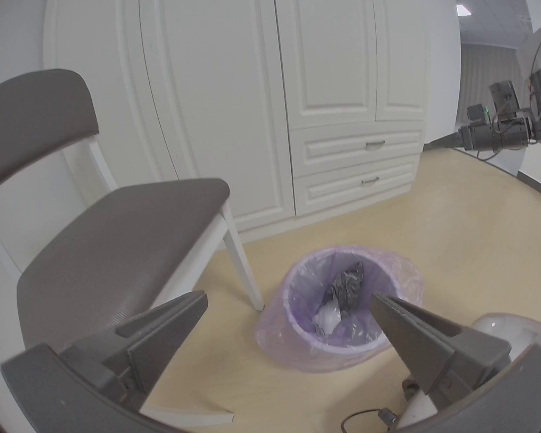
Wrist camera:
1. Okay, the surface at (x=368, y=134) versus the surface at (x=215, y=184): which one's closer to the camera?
The surface at (x=215, y=184)
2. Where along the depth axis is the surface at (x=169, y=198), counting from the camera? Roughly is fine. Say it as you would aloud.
Twenty-eight centimetres
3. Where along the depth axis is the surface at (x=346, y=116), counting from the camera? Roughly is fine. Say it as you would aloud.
Fifty-eight centimetres
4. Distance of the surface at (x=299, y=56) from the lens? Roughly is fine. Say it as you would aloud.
Forty-four centimetres
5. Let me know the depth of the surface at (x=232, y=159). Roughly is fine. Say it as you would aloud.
Fifty-eight centimetres
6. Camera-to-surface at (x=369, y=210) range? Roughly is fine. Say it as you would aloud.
Eighty-six centimetres
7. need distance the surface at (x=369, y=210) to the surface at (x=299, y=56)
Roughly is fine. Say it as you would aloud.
Seventy-seven centimetres
